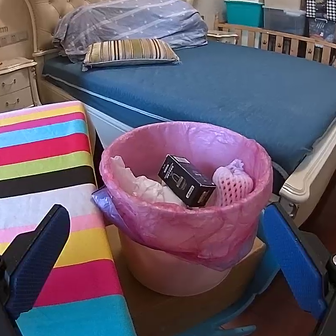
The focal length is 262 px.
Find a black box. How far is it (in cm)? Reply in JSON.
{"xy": [187, 182], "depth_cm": 37.0}
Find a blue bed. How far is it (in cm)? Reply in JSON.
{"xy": [230, 82], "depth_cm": 118.9}
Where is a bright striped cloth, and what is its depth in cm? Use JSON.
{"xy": [17, 154], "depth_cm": 40.3}
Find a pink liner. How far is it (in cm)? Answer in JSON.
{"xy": [187, 226], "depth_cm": 26.1}
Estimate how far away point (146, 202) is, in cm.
26.9
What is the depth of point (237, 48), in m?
2.148
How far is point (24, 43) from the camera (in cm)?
181.7
